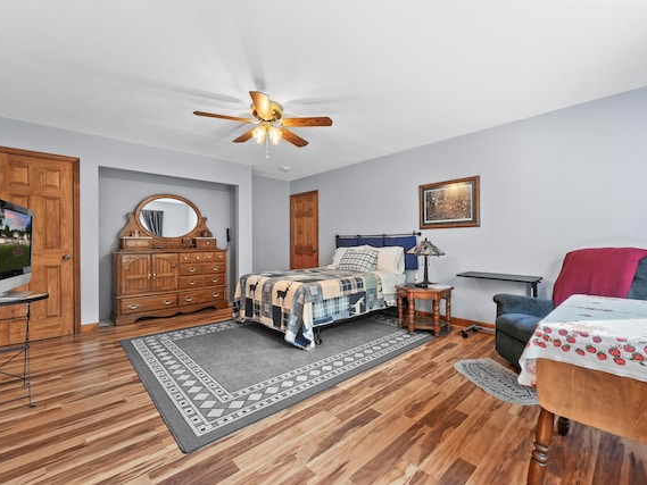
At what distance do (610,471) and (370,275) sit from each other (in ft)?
8.86

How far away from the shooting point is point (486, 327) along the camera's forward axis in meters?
3.49

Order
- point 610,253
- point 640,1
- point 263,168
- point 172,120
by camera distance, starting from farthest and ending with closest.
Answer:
point 263,168 → point 172,120 → point 610,253 → point 640,1

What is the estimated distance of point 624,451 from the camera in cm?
147

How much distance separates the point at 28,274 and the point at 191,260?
86.5 inches

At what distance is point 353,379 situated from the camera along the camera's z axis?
236 centimetres

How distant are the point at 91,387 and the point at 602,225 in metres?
4.64

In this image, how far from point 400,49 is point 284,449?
2.68 m

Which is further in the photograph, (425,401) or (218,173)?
(218,173)

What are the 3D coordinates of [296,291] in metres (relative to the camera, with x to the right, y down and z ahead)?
(-0.27, 0.51, 3.07)

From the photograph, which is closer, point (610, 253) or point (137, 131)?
point (610, 253)

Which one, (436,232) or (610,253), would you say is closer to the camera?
(610,253)

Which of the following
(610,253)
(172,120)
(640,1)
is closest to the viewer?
(640,1)

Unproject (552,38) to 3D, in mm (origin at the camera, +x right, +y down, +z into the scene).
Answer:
(1574, -1405, 1926)

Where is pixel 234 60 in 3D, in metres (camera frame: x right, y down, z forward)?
(-0.66, -1.37, 2.25)

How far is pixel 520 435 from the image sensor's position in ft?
5.33

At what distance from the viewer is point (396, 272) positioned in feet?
13.5

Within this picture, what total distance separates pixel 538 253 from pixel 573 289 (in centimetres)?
80

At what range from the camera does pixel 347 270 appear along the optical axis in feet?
14.1

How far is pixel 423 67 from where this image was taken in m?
2.30

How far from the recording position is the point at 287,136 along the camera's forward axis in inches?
123

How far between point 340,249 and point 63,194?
3.74 m

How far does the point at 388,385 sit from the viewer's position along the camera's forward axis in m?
2.24
